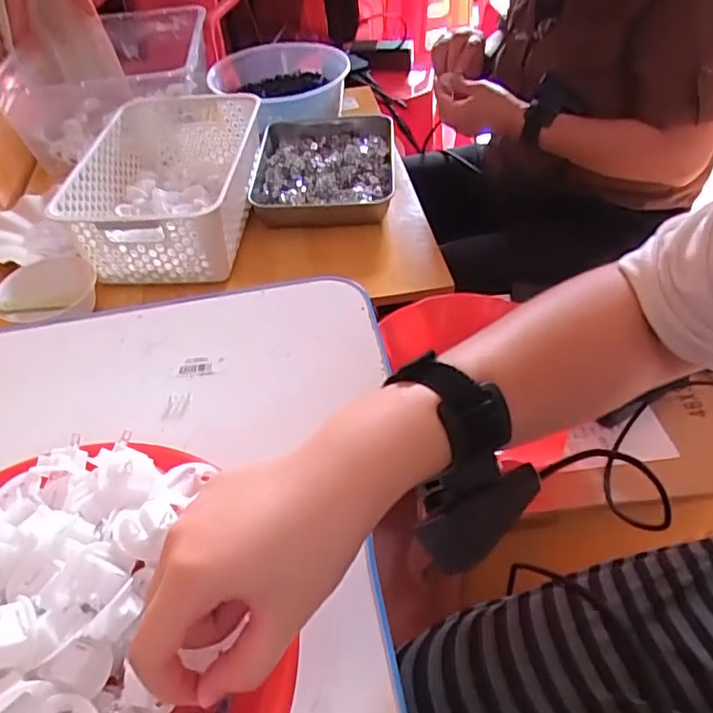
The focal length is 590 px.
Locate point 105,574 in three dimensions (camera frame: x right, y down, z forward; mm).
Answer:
(-119, 104, 278)

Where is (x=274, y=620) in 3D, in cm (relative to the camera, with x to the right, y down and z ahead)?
(-3.4, 10.9, 24.2)

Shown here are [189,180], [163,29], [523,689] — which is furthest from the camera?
[163,29]

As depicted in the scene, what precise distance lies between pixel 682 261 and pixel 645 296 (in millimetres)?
25

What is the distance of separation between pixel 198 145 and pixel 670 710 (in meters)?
0.918

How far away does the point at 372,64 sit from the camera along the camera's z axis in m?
1.351

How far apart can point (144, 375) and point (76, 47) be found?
99.4cm

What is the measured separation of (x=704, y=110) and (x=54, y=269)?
0.799 meters

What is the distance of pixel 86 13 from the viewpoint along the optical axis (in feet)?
3.578

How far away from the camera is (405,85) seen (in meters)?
1.417

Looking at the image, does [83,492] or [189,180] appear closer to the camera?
[83,492]

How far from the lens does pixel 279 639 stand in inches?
9.47

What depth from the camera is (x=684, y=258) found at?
295 millimetres

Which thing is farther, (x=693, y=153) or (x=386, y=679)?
(x=693, y=153)

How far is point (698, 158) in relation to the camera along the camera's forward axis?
0.739 m

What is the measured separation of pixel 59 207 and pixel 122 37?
0.625 metres

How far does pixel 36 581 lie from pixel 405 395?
198 mm

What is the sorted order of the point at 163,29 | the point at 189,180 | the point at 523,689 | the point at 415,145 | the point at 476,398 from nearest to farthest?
the point at 476,398 < the point at 523,689 < the point at 189,180 < the point at 163,29 < the point at 415,145

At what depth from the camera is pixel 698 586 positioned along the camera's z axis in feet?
1.203

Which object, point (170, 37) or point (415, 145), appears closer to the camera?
point (170, 37)

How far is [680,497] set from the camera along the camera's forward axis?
1.852 feet

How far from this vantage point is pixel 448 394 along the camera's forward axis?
0.275 meters

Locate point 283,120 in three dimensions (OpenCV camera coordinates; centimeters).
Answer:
(-12.8, -41.3, 102.4)
